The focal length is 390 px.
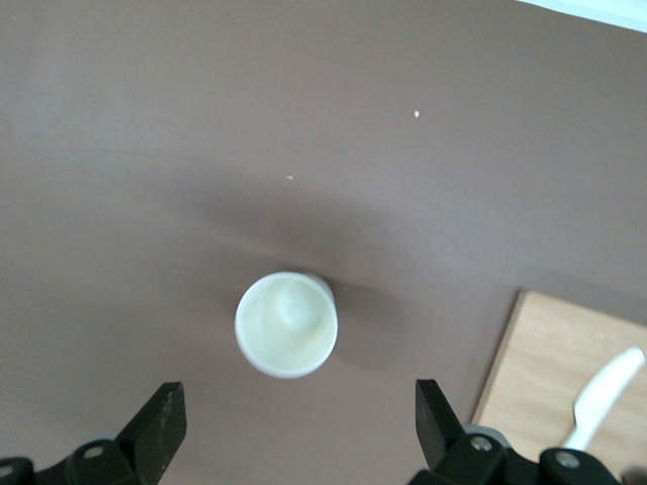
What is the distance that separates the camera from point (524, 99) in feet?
1.093

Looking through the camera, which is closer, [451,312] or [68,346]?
[451,312]

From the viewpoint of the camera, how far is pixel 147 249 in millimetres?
380

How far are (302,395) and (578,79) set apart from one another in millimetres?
371

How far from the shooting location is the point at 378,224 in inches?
13.91

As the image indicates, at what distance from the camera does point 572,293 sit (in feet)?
1.106

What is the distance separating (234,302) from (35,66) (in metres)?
0.305

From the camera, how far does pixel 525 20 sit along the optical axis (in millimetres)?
329

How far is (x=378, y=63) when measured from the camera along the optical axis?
1.134 ft

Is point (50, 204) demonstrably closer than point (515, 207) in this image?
No

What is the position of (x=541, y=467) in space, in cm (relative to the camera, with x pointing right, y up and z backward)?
(5.4, -5.6, -9.6)

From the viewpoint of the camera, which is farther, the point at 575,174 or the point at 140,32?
the point at 140,32

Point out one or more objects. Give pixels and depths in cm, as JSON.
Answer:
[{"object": "board", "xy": [566, 364], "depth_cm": 33.0}, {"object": "cup", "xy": [286, 322], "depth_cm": 35.4}, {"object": "white plastic utensil", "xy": [607, 389], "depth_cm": 32.7}]

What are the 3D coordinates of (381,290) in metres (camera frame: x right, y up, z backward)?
(0.050, -0.042, -0.356)

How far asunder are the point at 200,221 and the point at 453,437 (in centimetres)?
31.3

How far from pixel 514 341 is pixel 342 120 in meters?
0.244

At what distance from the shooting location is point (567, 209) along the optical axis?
33.4cm

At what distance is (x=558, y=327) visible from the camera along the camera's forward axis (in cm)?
32.9
